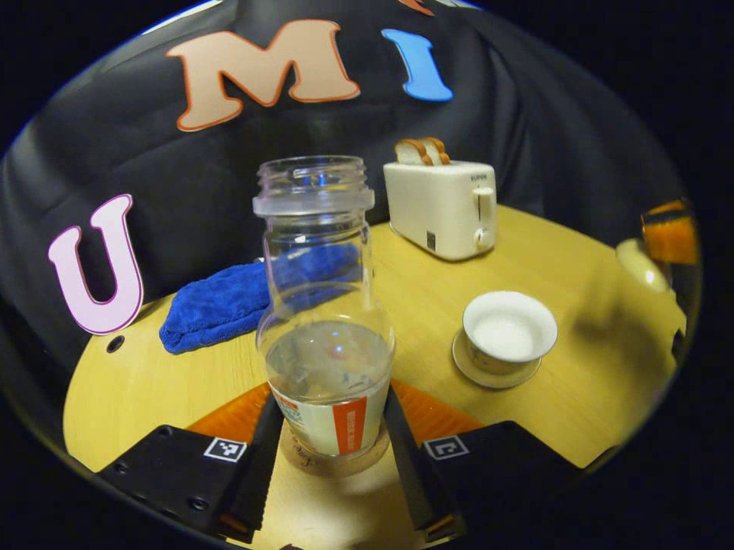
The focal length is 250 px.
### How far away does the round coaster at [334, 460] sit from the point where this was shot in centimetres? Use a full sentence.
The estimated depth of the round coaster at [334, 460] from the camera is 11.2cm.

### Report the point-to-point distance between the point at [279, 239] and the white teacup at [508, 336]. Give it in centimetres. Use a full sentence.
The point at [279, 239] and the white teacup at [508, 336] are 19.7cm apart.

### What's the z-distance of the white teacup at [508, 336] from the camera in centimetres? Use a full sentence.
Judging by eye, the white teacup at [508, 336] is 17.9cm from the camera.

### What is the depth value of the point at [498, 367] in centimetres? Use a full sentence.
The camera sees the point at [498, 367] at a depth of 15.3cm.

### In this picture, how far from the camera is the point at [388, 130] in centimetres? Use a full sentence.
The point at [388, 130] sits 44.2cm from the camera.

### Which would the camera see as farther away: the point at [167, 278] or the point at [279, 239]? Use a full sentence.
Comparing how far the point at [167, 278] and the point at [279, 239] are from the camera, the farther is the point at [167, 278].

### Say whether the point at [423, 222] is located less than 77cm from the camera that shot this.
Yes

